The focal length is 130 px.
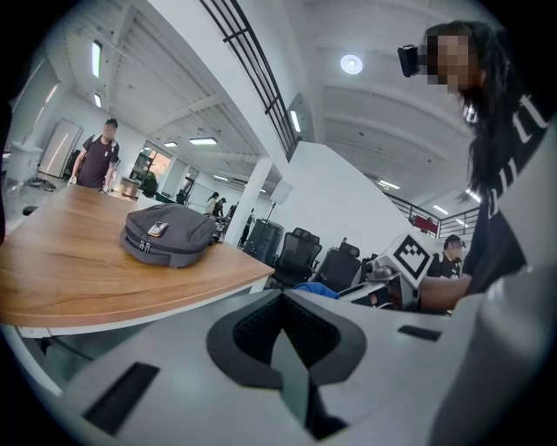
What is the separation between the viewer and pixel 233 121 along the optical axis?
210.9 cm

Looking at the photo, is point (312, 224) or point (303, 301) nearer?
point (303, 301)

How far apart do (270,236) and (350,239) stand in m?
1.723

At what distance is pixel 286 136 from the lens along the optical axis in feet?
10.462

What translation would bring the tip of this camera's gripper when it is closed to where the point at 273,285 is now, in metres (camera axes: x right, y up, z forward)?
(-0.132, -1.020, 2.073)

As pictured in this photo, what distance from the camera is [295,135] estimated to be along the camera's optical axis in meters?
3.589

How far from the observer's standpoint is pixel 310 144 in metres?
3.443

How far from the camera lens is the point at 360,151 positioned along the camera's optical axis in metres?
4.297

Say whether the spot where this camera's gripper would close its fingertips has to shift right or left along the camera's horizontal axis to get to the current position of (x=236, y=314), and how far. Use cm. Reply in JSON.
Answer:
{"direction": "left", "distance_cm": 3.4}

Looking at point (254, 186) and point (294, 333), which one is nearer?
point (294, 333)

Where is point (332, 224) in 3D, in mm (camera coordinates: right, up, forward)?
(1167, -2, 2828)

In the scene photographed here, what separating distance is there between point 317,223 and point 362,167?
3.726m

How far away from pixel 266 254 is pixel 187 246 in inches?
87.78

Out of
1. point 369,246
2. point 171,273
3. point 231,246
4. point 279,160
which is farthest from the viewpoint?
point 279,160

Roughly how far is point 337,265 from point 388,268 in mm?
2062

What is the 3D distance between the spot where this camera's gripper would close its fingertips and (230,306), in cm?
5.4

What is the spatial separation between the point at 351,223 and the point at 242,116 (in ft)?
9.592

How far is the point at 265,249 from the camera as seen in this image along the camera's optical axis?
2.499 metres

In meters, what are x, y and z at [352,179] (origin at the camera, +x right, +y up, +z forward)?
(1.731, 1.080, 2.881)

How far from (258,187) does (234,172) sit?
2590mm

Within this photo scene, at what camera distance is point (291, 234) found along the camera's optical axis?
2.208m

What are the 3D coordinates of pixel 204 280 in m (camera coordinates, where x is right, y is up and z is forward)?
(-0.231, -0.173, 0.350)

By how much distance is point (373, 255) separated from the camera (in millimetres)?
2019

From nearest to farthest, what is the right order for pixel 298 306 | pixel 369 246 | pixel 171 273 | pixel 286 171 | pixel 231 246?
pixel 298 306, pixel 171 273, pixel 231 246, pixel 369 246, pixel 286 171

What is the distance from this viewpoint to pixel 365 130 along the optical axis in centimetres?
345.1

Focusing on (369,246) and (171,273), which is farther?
(369,246)

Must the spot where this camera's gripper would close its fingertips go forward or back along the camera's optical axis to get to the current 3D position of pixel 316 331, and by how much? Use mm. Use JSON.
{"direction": "back", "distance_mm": 46}
